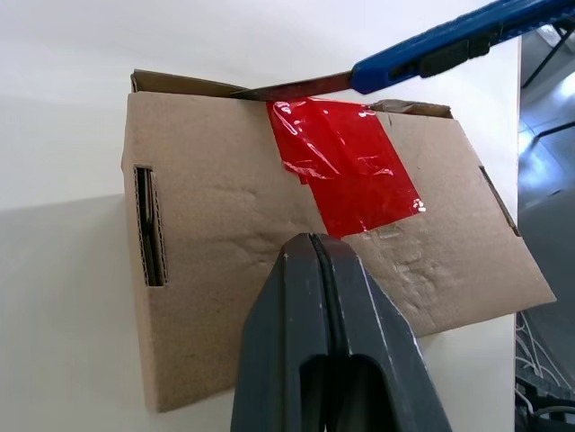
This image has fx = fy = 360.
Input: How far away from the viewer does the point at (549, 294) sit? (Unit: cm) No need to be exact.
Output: ~13 centimeters.
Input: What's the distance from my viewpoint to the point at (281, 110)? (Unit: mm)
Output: ~126 millimeters.
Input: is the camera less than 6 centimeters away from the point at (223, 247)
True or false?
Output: False.
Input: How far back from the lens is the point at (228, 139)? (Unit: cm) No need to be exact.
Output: ~11 centimeters.
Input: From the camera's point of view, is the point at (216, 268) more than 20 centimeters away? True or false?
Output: False.
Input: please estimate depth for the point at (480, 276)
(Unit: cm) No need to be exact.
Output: ~13 centimeters.
